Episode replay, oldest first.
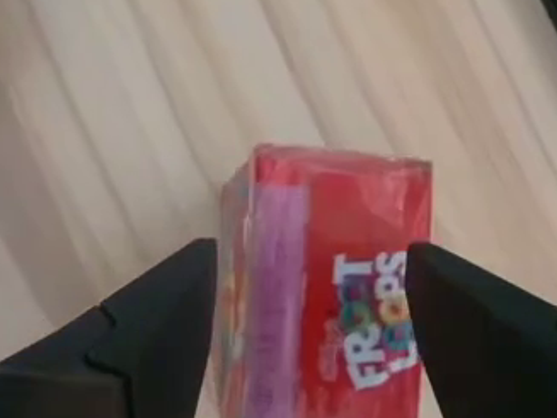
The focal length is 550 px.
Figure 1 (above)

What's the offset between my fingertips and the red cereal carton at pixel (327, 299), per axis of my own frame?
0.001 meters right, 0.012 meters down and 0.005 meters forward

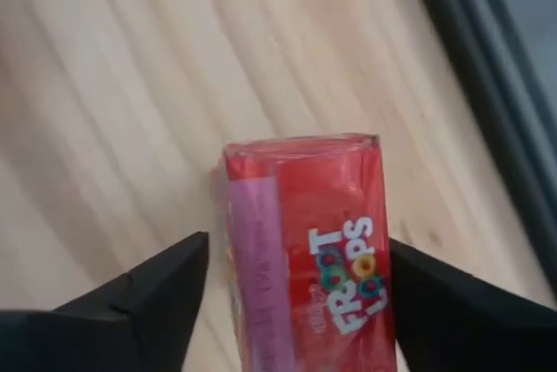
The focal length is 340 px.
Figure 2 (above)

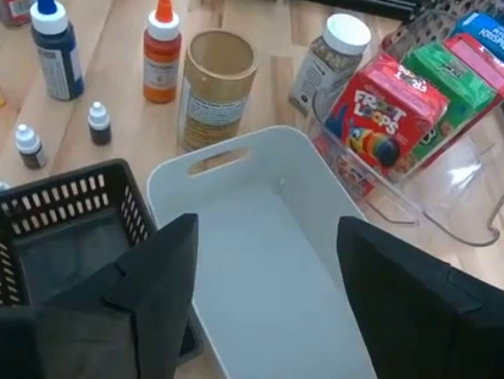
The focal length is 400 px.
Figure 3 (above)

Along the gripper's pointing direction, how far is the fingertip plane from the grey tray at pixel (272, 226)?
0.222 meters

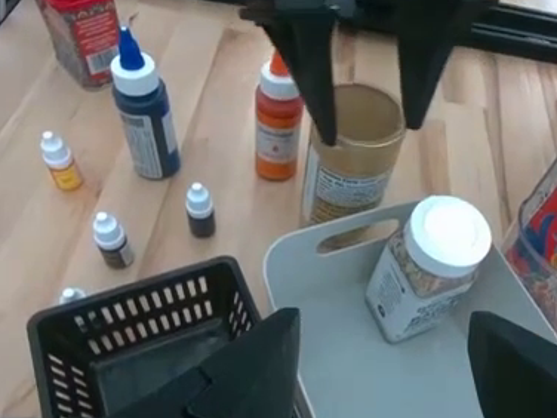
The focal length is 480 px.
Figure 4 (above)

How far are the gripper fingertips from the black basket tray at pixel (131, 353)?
0.242 meters

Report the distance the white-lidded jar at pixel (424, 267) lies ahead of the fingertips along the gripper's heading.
0.138 meters

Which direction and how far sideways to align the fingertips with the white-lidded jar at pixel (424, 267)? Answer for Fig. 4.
0.029 meters right

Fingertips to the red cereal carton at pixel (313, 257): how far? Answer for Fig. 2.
0.021 meters

